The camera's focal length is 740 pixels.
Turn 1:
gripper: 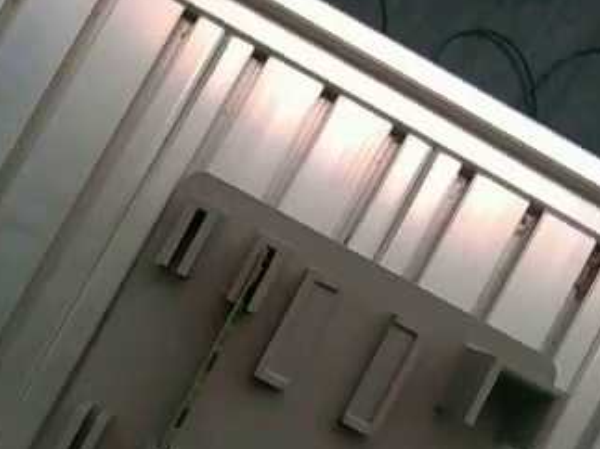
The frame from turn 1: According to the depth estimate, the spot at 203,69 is thirty-seven centimetres from the camera.
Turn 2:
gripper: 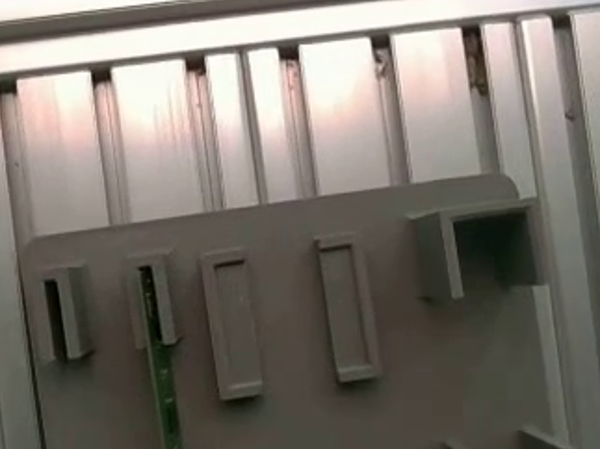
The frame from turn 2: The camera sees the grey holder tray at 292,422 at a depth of thirty centimetres.
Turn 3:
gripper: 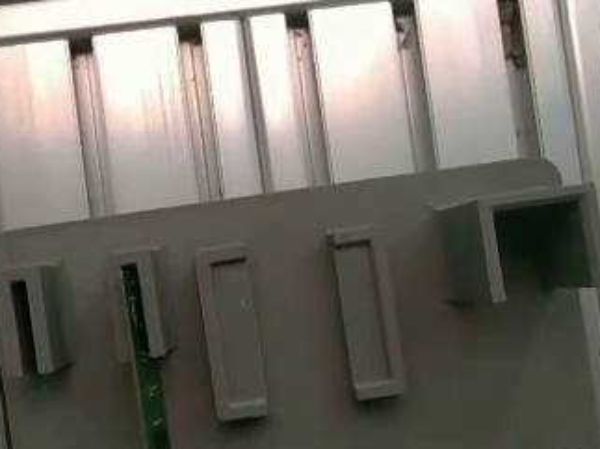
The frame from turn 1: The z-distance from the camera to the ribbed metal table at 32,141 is thirty-six centimetres.
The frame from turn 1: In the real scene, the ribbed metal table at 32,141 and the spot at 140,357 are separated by twelve centimetres, point to point.
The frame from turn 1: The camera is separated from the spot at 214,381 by thirty-five centimetres.
